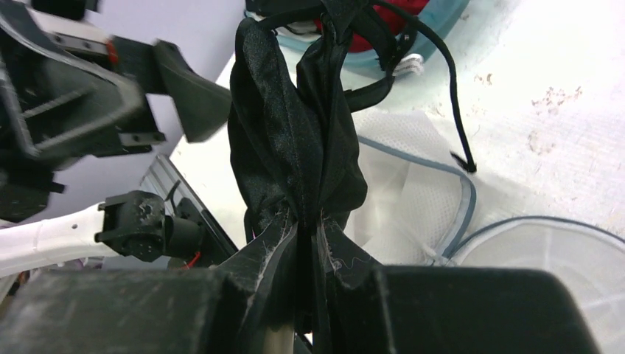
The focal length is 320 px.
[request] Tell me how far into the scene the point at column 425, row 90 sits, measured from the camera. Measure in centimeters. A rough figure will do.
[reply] 38
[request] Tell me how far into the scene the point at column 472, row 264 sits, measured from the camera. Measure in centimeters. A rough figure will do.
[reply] 29
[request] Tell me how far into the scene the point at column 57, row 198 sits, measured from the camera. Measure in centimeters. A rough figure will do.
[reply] 64
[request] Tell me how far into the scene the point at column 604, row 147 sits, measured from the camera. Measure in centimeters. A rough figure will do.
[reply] 26
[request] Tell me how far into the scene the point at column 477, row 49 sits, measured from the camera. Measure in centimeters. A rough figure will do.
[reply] 36
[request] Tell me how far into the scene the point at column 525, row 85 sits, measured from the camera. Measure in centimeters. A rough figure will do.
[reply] 32
